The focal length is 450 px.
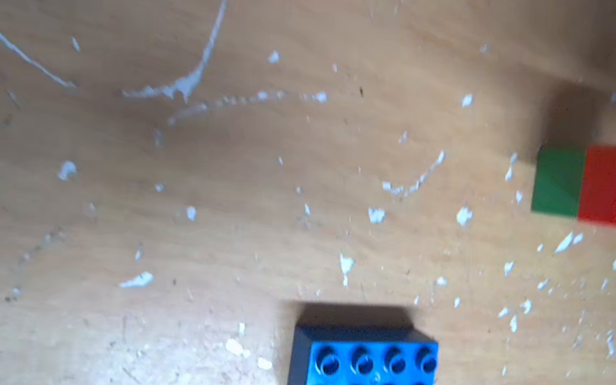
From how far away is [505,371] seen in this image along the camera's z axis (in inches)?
10.01

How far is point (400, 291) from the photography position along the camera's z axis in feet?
0.725

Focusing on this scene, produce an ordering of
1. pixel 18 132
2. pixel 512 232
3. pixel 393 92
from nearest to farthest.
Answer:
1. pixel 18 132
2. pixel 393 92
3. pixel 512 232

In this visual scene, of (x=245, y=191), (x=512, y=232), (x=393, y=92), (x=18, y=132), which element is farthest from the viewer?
(x=512, y=232)

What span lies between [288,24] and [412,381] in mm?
156

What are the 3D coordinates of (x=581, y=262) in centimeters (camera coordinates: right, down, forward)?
(15.9, 3.8, 26.9)

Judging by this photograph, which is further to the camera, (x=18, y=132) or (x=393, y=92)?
(x=393, y=92)

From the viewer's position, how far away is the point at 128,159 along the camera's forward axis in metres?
0.165

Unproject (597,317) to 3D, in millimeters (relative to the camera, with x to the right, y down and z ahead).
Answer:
(174, 71, 280)

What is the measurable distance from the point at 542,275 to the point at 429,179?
3.76 inches

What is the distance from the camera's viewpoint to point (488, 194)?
0.236m

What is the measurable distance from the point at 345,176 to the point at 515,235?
10.8 cm

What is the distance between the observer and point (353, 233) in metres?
0.207

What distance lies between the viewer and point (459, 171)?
0.227 metres

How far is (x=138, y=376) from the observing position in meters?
0.174

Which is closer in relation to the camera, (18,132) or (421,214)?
(18,132)

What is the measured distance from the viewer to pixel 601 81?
0.260 m

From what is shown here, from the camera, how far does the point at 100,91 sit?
0.522ft

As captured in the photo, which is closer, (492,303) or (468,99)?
(468,99)

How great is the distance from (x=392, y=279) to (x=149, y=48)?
14.5 centimetres

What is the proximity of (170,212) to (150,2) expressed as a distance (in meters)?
0.074

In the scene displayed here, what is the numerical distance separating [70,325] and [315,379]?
0.323ft

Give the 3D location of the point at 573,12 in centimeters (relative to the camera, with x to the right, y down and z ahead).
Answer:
(14.0, -9.0, 24.6)
